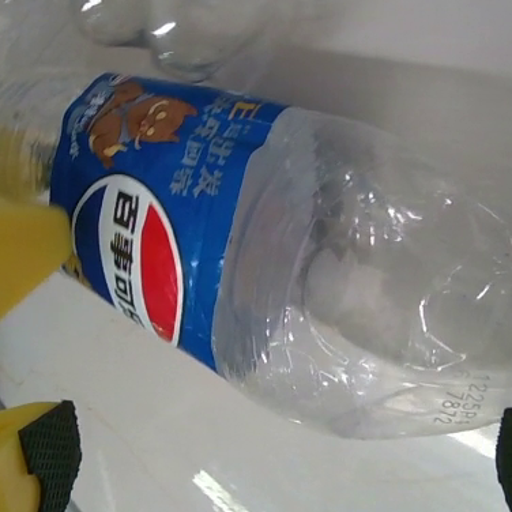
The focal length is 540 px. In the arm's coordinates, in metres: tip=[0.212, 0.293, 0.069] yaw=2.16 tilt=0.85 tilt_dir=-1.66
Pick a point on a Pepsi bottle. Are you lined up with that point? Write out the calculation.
Pepsi bottle: at (293, 245)
Where the gripper would land if lowered straight down: (396, 393)
Error right in the image ≈ -0.019 m
Error up in the image ≈ 0.033 m
Image right, in the arm's axes = (cos(yaw), sin(yaw)) = (cos(2.16), sin(2.16)) = (-0.556, 0.831)
Image up, in the arm's axes = (-sin(yaw), cos(yaw)) = (-0.831, -0.556)
Move = error right × image right + error up × image up = -0.019 × (-0.556, 0.831) + 0.033 × (-0.831, -0.556) = (-0.017, -0.034) m
Goal = tip + move = (0.212, 0.293) + (-0.017, -0.034) = (0.195, 0.259) m
Distance to move = √((-0.017)² + (-0.034)²) = 0.038 m
Lined up (within 0.02 m)? 0.038 ≥ 0.02, so no
